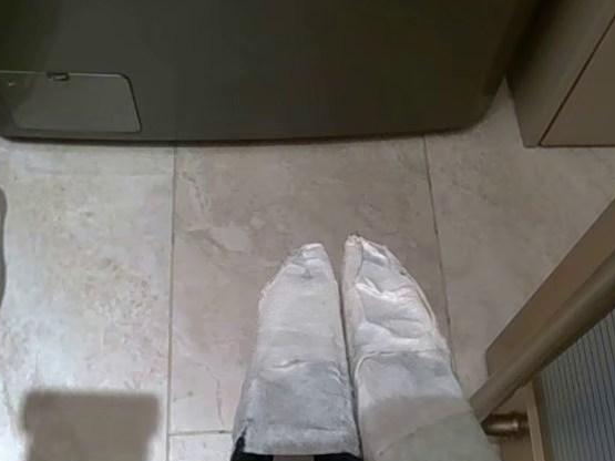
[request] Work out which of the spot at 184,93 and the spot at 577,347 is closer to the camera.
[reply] The spot at 577,347
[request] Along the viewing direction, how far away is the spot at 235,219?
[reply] Around 907 mm
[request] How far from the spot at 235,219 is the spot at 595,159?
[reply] Around 485 mm
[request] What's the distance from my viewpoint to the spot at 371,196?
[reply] Around 934 mm
